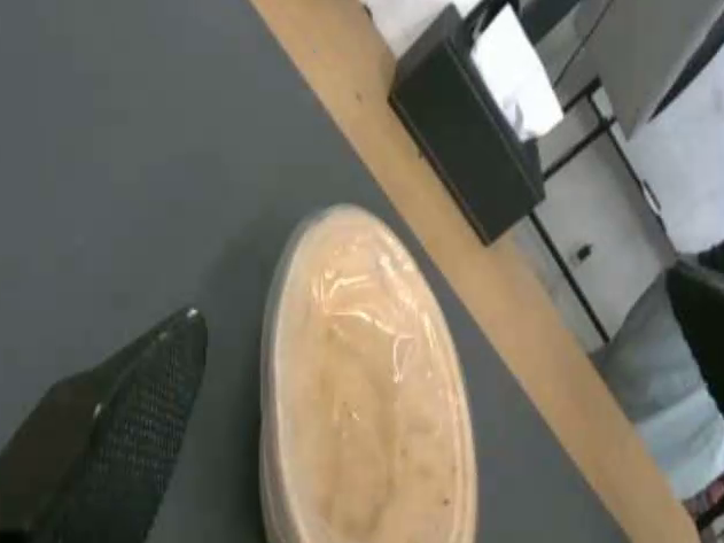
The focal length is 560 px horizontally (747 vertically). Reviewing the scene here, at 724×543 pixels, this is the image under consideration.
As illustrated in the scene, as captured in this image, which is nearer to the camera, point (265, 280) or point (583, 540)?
point (265, 280)

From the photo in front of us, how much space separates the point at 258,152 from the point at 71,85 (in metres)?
0.136

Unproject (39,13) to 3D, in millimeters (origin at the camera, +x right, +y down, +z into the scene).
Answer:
(-176, -106, 308)

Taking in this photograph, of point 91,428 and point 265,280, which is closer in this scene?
point 91,428

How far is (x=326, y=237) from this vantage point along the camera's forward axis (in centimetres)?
31.8

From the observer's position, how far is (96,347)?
25.8 centimetres

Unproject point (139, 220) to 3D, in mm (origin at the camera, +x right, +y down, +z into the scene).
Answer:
(-120, -20, 306)

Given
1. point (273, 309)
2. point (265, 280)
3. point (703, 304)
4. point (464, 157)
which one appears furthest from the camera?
point (464, 157)

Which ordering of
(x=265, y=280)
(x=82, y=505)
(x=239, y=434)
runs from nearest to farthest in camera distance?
1. (x=82, y=505)
2. (x=239, y=434)
3. (x=265, y=280)

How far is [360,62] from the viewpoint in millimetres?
642

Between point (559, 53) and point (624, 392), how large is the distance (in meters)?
1.734

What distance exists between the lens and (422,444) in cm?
34.1

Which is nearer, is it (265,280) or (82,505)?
(82,505)

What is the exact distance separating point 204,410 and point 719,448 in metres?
1.227

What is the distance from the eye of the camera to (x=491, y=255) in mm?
722

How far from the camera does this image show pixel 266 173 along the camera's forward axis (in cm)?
41.1

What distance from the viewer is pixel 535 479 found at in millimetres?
548

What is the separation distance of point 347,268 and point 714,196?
8.941ft

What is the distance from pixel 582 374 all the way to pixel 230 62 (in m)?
0.639

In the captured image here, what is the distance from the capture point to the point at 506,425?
54.8 cm

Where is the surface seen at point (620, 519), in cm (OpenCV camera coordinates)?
(32.7, 23.6, 69.9)

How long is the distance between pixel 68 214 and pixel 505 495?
15.02 inches

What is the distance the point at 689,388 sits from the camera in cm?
116.8
